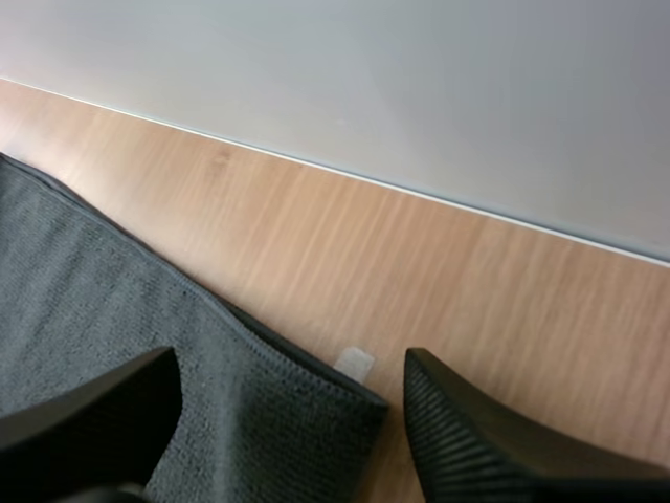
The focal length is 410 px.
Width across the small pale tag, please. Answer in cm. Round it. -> 1 cm
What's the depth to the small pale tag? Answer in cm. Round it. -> 13 cm
